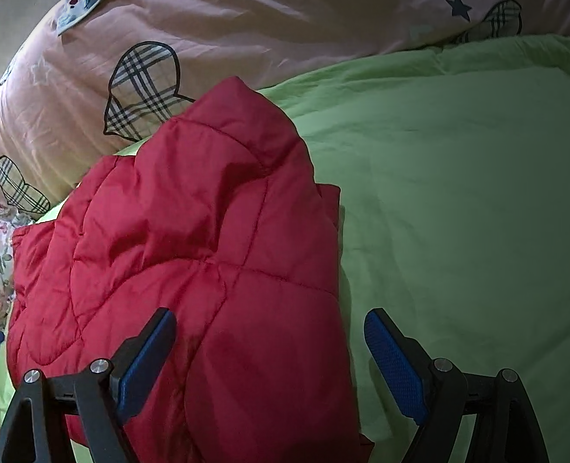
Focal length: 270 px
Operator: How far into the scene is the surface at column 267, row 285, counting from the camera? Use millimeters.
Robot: The depth of the surface at column 267, row 285 is 136 mm.
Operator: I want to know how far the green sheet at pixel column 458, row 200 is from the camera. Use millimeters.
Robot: Looking through the camera, the green sheet at pixel column 458, row 200 is about 177 mm away.
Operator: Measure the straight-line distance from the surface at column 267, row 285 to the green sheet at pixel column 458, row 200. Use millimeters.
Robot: The actual distance between the surface at column 267, row 285 and the green sheet at pixel column 458, row 200 is close to 160 mm.
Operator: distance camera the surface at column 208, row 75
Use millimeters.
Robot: The surface at column 208, row 75 has a depth from the camera of 321 mm.
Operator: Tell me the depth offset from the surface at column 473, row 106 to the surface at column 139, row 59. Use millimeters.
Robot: The extra depth of the surface at column 139, row 59 over the surface at column 473, row 106 is 66 mm.
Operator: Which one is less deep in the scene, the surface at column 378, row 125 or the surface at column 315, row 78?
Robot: Between the surface at column 378, row 125 and the surface at column 315, row 78, the lens is nearest to the surface at column 378, row 125.
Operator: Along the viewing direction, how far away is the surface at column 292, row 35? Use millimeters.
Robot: In camera coordinates, the surface at column 292, row 35 has a depth of 291 mm.
